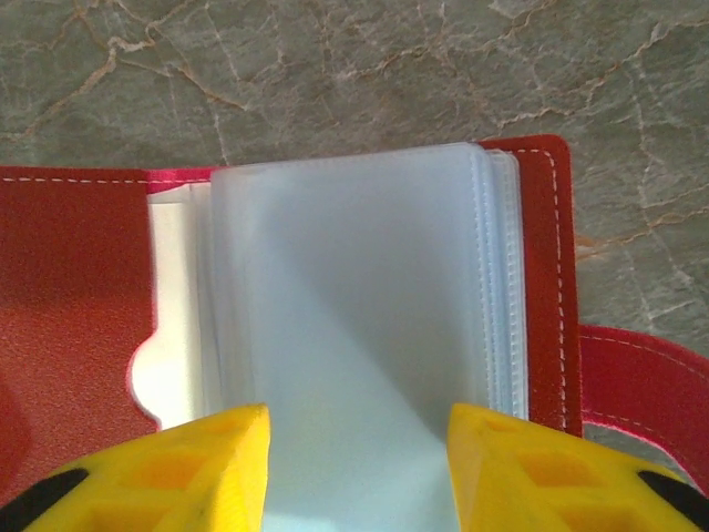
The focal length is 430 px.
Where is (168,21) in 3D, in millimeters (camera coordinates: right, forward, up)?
(-51, 116, 65)

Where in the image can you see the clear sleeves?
(355,288)

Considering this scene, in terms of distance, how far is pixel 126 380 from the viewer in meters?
0.10

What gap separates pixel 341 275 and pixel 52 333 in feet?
0.23

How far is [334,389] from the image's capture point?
95 mm

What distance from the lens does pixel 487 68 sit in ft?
0.33

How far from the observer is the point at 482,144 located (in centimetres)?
9.8

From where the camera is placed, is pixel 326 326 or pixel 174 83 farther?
pixel 174 83

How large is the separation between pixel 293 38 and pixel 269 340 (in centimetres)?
7.6

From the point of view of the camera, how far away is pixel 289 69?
10.9cm

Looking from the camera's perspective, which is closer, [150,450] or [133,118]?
[150,450]

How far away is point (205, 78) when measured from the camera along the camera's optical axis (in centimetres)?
11.4

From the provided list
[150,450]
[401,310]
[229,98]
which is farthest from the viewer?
[229,98]

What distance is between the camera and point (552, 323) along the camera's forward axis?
89 mm

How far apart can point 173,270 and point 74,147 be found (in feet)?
0.17

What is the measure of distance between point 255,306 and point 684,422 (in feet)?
0.31

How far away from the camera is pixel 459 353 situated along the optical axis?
91mm

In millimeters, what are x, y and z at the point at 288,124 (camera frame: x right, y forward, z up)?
(-18, 109, 35)
